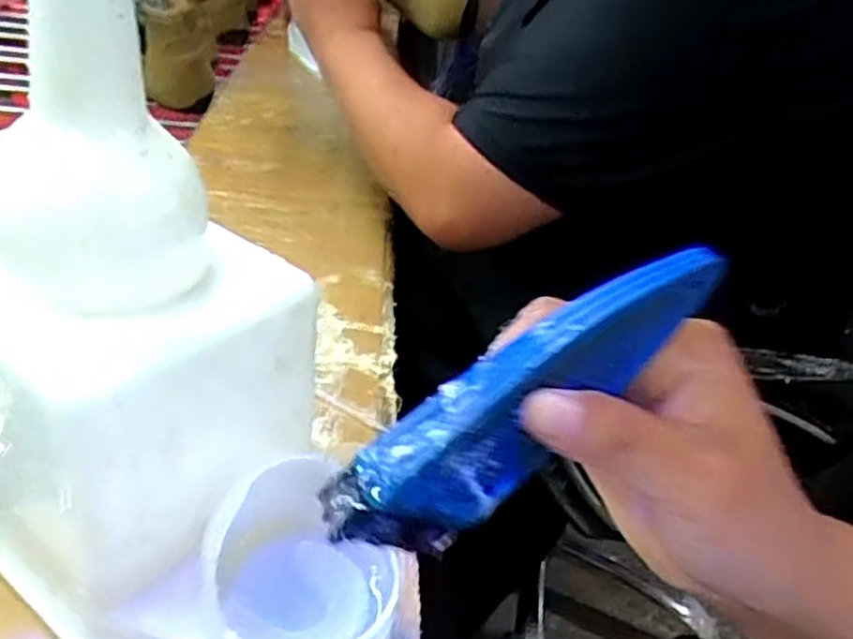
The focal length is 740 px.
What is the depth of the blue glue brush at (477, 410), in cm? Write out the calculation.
Opposite edges: (335, 542), (714, 250)
Actual span across the line of sight: about 14.2 cm
Apparent span = sqrt((714 - 335)^2 + (542 - 250)^2) = 478 px
Depth = focal length * actual span / apparent span = 740 * 14.2 / 478 = 22.0 cm
